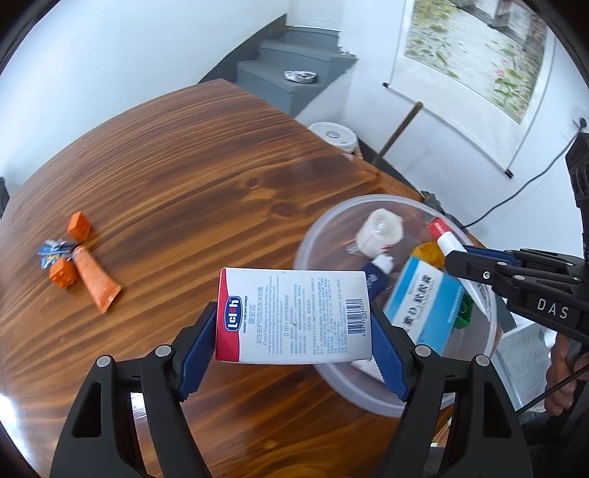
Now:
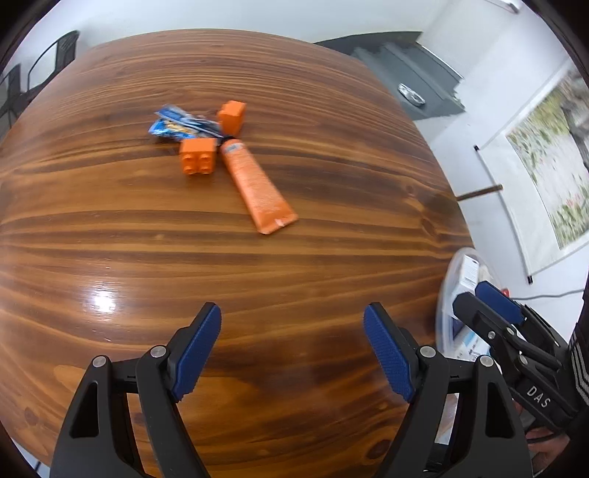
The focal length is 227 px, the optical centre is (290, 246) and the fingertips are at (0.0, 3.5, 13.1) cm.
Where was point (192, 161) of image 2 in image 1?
[59, 280]
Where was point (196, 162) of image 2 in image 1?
[61, 279]
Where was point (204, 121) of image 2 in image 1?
[61, 243]
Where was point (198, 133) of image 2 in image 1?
[60, 255]
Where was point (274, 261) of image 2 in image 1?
[116, 331]
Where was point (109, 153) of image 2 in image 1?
[32, 292]
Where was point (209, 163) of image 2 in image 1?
[68, 275]
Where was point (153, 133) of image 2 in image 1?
[44, 268]
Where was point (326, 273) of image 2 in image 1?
[154, 325]
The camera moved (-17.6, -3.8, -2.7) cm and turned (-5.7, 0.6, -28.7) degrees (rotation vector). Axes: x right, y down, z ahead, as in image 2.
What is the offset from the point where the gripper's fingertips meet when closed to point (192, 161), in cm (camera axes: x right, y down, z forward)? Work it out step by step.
Same point in image 1: (59, 280)
Lens distortion: too large to triangulate
Depth ≈ 18.5 cm
Right of the camera ≈ -9.0 cm
Down from the camera ≈ -7.8 cm
Offset = (right, down, depth) - fingertips = (-9.0, -7.8, 18.5) - (0.0, 3.5, 13.1) = (-9.0, -11.3, 5.4) cm
Between the fingers? no
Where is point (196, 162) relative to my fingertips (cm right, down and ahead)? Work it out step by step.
Same point in image 1: (61, 279)
Lens distortion: too large to triangulate
Depth ≈ 18.8 cm
Right of the camera ≈ -8.8 cm
Down from the camera ≈ -7.8 cm
Offset = (right, down, depth) - fingertips = (-8.8, -7.8, 18.8) - (0.0, 3.5, 13.1) = (-8.8, -11.3, 5.7) cm
Between the fingers? no
